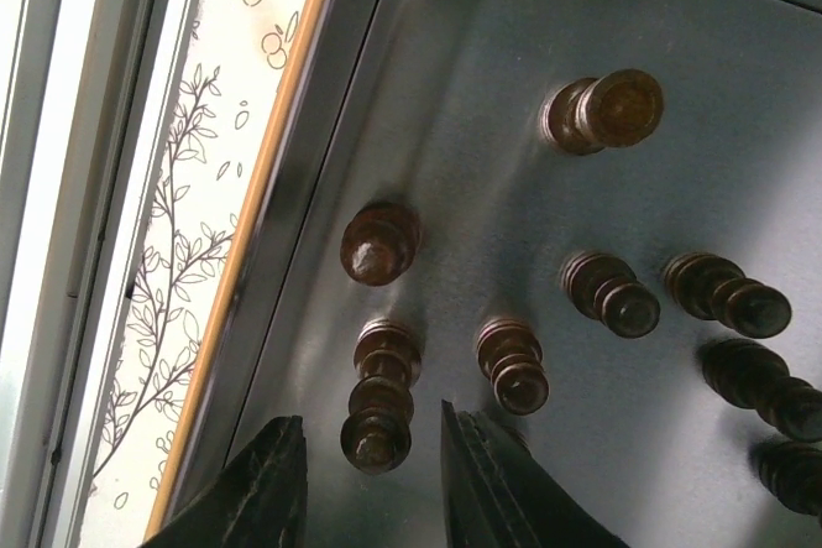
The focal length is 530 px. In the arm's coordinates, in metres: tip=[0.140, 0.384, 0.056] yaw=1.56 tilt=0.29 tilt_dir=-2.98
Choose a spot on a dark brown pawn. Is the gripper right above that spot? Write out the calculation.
Dark brown pawn: at (743, 369)
Going straight down, the gripper lands at: (383, 444)
Gap right in the image ~ 0.080 m
Gap up in the image ~ 0.003 m
Image right, in the arm's axes = (cos(yaw), sin(yaw)) = (cos(1.56), sin(1.56)) = (0.011, 1.000)
Image up, in the arm's axes = (-sin(yaw), cos(yaw)) = (-1.000, 0.011)
Move = gap right * image right + gap up * image up = 0.080 * (0.011, 1.000) + 0.003 * (-1.000, 0.011) = (-0.002, 0.080) m
Target = tip + move = (0.140, 0.384) + (-0.002, 0.080) = (0.138, 0.464) m
Length of the move = sqrt((-0.002)**2 + 0.080**2) = 0.080 m
Lined up (within 0.02 m)? 0.080 >= 0.02, so no
